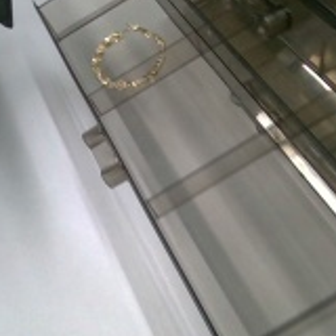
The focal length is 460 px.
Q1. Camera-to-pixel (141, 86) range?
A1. Roughly 29.4 centimetres.

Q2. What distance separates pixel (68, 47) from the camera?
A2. Roughly 33.0 centimetres.

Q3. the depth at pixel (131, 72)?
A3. Roughly 30.3 centimetres.

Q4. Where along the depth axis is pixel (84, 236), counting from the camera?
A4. Roughly 24.5 centimetres.

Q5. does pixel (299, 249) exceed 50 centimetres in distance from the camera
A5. Nope.

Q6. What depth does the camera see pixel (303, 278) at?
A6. Roughly 21.3 centimetres.

